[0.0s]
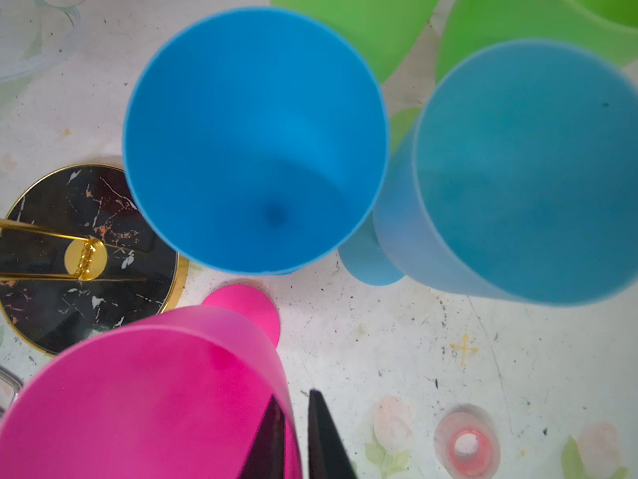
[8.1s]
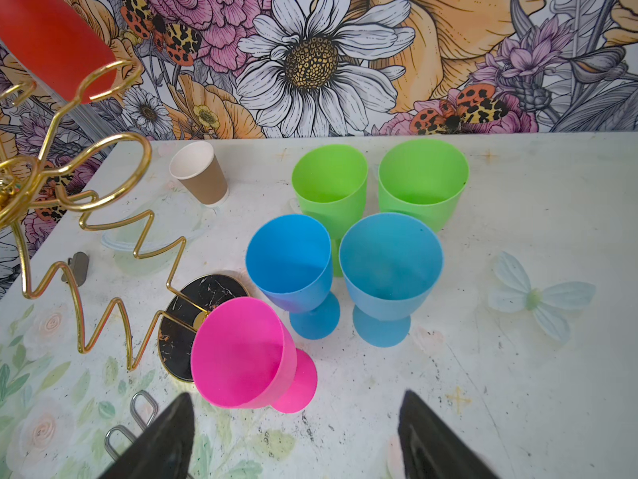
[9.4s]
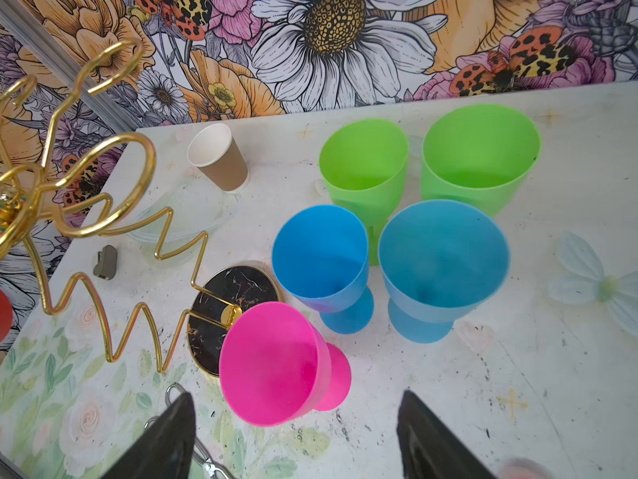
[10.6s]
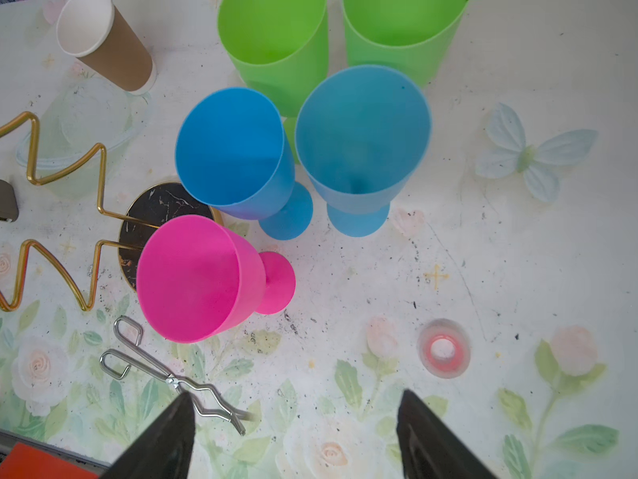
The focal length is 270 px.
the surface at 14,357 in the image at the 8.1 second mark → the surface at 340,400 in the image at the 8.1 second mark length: 0.584 m
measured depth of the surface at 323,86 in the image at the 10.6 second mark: 0.185 m
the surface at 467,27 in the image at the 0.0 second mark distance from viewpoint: 0.137 m
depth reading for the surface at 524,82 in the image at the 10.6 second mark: 0.336 m
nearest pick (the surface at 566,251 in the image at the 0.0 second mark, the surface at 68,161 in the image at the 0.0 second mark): the surface at 566,251 in the image at the 0.0 second mark
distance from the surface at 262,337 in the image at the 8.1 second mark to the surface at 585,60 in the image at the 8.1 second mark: 0.571 m
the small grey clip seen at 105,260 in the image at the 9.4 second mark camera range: 0.498 m
